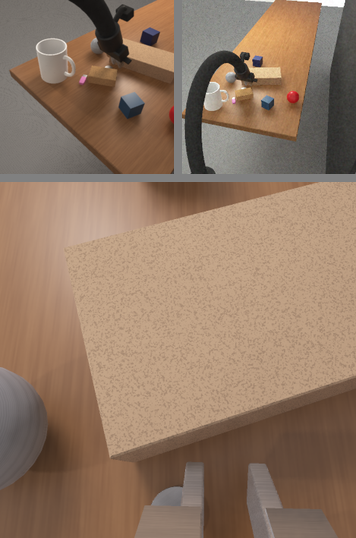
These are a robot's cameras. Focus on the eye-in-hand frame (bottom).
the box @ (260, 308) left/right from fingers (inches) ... 0.6 right
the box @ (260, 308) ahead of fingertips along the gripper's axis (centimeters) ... 1.6
